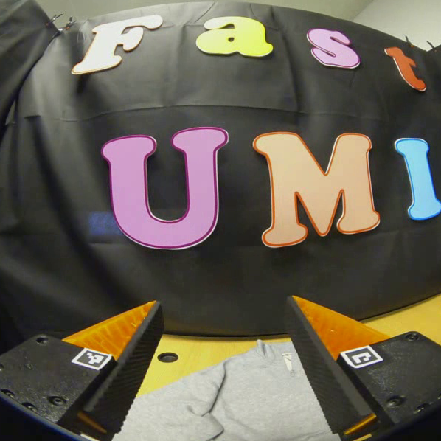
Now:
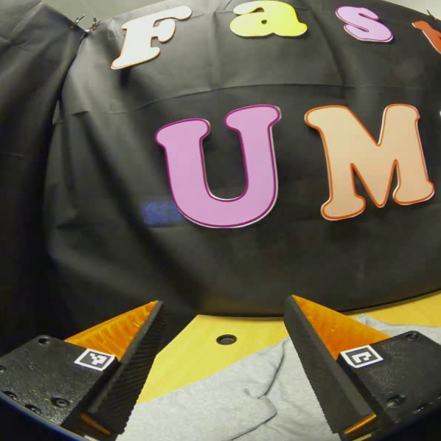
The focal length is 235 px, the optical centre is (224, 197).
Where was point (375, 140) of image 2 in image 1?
[323, 169]
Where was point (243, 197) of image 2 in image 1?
[183, 219]
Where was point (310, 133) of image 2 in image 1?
[257, 158]
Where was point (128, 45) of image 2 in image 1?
[93, 50]
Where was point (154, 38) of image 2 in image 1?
[119, 46]
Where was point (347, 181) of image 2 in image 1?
[290, 209]
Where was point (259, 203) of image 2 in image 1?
[199, 226]
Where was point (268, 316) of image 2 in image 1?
[209, 336]
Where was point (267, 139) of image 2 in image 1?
[212, 162]
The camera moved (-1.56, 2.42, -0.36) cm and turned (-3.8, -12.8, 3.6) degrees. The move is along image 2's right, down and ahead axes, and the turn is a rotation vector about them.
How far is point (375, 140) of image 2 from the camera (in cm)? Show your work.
In image 1: (323, 169)
Lens distortion: too large to triangulate
Depth by eye ~ 48.7 cm
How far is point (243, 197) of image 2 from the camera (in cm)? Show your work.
In image 1: (183, 219)
Lens distortion: small
With the camera's turn undone = (183, 219) rotated by (3.8, 12.8, -3.6) degrees = (237, 204)
Shift in y = 204 - 197 = 7 px, too small to triangulate
Depth by eye ~ 56.4 cm
